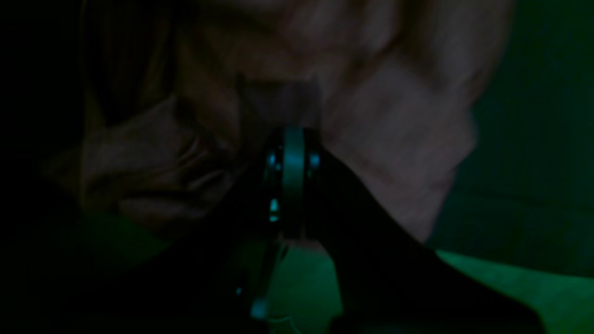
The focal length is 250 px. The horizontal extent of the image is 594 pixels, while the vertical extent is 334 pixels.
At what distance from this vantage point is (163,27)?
0.431 feet

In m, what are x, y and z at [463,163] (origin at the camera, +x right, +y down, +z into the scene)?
(0.101, -0.002, 0.155)

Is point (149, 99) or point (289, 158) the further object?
point (149, 99)

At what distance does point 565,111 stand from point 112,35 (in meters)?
0.25

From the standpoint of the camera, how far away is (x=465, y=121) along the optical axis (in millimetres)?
134

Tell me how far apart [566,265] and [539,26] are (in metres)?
0.17

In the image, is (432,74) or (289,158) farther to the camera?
(432,74)

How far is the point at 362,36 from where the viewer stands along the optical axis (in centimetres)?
12.2

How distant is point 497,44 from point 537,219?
12.2 cm

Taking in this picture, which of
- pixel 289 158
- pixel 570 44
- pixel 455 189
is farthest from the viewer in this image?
pixel 455 189

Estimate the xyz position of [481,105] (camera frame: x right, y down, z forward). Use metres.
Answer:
(0.101, -0.034, 0.139)

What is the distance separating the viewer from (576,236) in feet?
0.56

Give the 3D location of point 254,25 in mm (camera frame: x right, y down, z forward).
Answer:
(-21, -70, 126)

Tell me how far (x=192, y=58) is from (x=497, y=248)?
234 millimetres

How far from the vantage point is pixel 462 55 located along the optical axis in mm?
121

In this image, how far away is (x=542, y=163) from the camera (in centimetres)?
15.0

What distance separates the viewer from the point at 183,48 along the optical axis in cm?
13.2

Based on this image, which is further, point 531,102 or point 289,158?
point 531,102

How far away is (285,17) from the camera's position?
0.12 metres

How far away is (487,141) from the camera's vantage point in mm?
148

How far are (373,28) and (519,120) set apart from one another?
3.89 inches

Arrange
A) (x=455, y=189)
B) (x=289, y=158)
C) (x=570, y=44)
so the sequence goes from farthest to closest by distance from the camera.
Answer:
1. (x=455, y=189)
2. (x=570, y=44)
3. (x=289, y=158)
